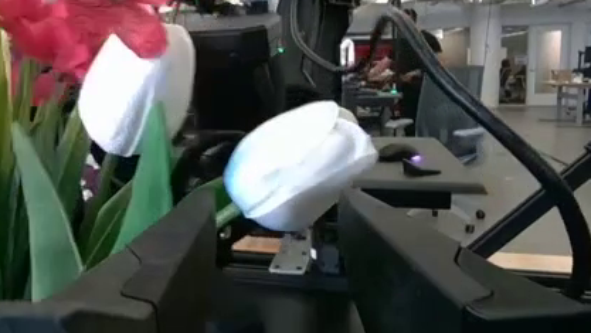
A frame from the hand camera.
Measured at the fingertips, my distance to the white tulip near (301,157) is 4.8 centimetres.
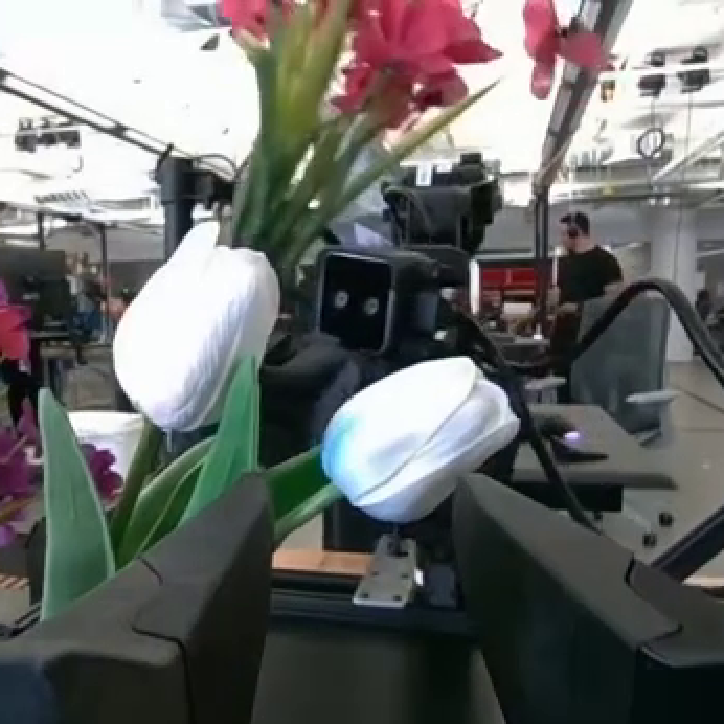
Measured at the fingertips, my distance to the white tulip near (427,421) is 4.9 centimetres.
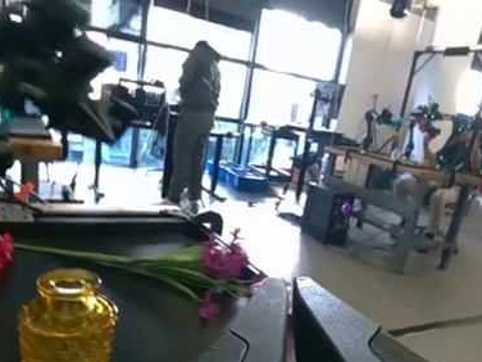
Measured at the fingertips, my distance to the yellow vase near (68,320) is 27.2 centimetres.
